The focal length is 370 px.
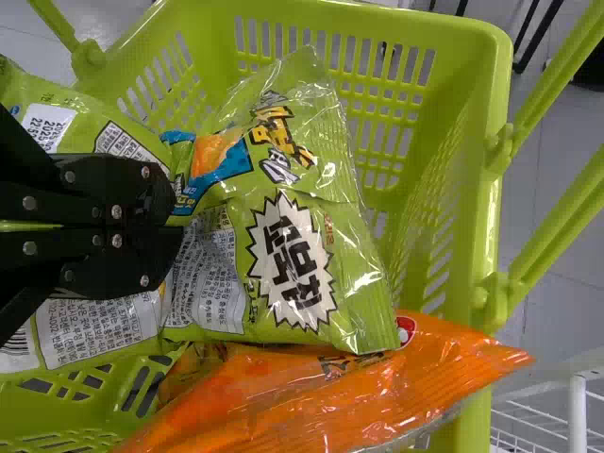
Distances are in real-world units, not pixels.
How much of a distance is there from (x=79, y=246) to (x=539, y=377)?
39.5 centimetres

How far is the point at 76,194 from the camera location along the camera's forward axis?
119 millimetres

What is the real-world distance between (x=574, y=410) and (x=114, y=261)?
1.160 ft

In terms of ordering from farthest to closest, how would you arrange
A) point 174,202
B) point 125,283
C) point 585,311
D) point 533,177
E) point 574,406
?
point 533,177, point 585,311, point 574,406, point 174,202, point 125,283

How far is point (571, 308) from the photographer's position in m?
1.00

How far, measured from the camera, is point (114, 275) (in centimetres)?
13.1

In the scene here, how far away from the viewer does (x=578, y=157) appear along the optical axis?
4.259 feet

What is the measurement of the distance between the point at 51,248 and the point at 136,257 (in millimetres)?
38

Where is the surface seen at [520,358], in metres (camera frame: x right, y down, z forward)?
(0.079, 0.049, 0.135)

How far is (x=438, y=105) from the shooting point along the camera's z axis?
329 mm

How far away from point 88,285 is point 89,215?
0.02m

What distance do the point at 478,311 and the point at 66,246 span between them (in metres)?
0.16

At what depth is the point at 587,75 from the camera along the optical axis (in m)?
1.47

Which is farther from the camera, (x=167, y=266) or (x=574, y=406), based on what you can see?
(x=574, y=406)

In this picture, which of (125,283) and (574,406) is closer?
(125,283)

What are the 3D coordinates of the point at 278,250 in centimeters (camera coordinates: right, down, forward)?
(-1.2, 1.1, 15.8)

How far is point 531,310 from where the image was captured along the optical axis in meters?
1.00

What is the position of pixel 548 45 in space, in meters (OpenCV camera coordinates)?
(1.092, -0.807, 1.658)

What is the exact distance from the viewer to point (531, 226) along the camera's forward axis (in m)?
1.15

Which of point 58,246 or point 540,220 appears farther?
point 540,220

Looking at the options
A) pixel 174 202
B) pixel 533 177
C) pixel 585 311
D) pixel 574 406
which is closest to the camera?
pixel 174 202

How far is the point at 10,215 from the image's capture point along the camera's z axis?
0.09 meters

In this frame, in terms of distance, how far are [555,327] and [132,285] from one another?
1.14 m
